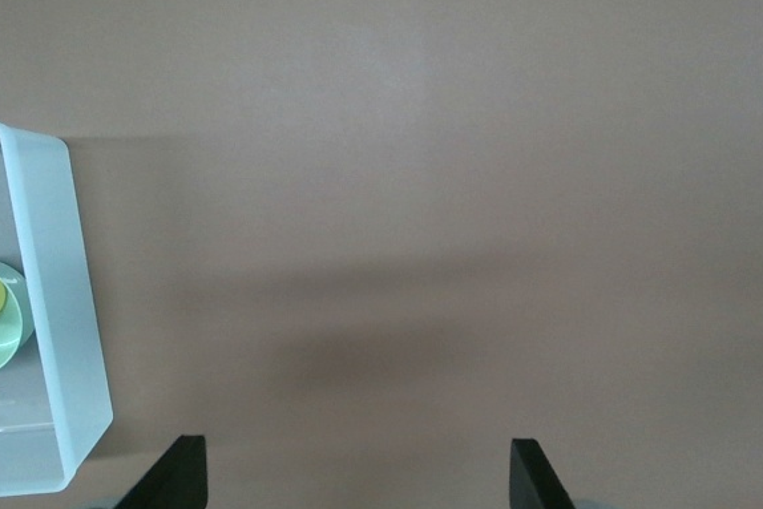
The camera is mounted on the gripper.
### Fingertips to the bin at (67,299), what's the distance? No need to be exact.
Something like 44 centimeters.

